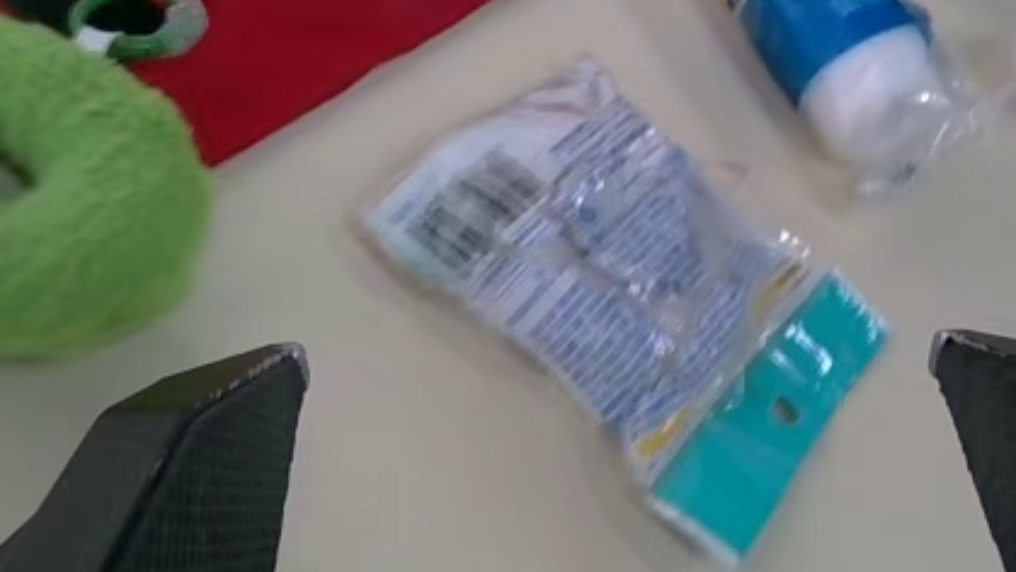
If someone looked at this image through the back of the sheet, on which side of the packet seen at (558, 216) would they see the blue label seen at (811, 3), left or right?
left
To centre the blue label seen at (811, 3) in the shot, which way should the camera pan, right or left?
right
